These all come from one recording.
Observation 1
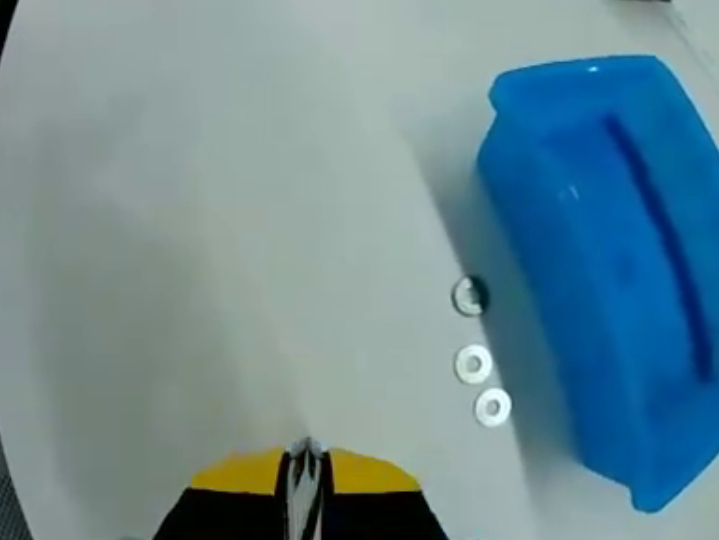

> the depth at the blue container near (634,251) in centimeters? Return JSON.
{"result_cm": 16.1}
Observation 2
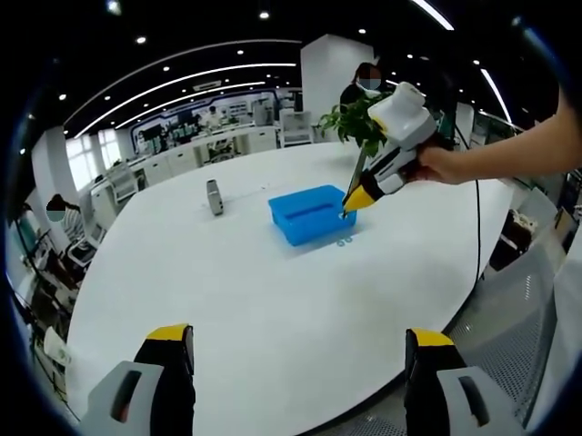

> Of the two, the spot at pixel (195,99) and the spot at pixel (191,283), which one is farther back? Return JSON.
{"result": "spot at pixel (195,99)"}
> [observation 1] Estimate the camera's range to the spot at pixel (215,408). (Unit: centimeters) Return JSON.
{"result_cm": 14.3}
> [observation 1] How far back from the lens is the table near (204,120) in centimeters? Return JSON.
{"result_cm": 17.1}
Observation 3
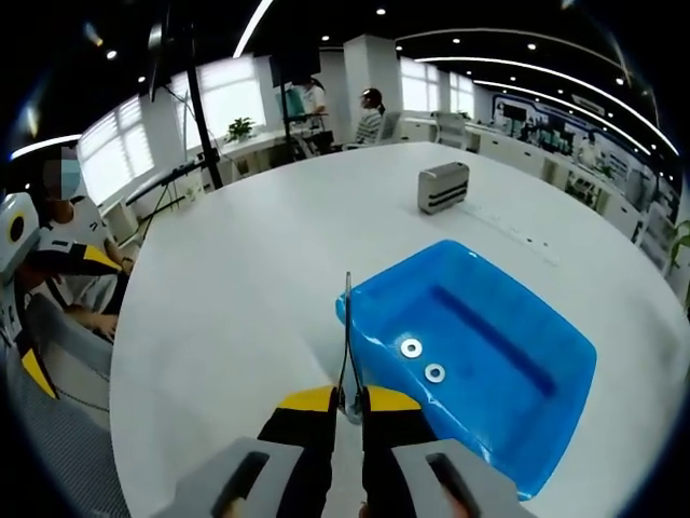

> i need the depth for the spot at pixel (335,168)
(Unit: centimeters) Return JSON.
{"result_cm": 54.7}
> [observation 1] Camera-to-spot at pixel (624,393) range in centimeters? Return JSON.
{"result_cm": 10.2}
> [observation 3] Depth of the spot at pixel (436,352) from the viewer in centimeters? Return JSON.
{"result_cm": 15.8}
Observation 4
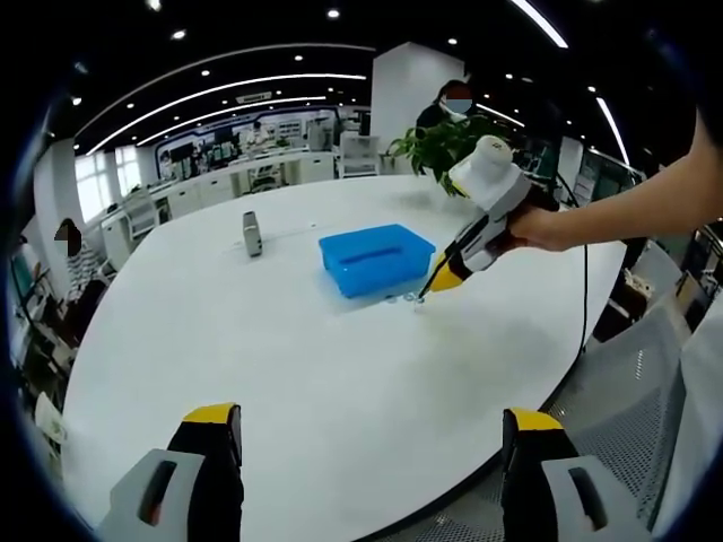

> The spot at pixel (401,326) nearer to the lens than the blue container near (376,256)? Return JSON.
{"result": true}
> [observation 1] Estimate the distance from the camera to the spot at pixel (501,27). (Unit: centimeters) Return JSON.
{"result_cm": 19.2}
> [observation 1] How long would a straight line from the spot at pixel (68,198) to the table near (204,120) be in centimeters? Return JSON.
{"result_cm": 8.4}
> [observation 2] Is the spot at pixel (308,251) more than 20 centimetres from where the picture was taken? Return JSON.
{"result": true}
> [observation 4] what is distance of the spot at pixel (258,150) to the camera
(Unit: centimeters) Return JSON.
{"result_cm": 386.5}
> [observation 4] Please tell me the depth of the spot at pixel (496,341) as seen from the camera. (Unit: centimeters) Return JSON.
{"result_cm": 28.6}
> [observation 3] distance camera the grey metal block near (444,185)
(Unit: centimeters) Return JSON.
{"result_cm": 29.8}
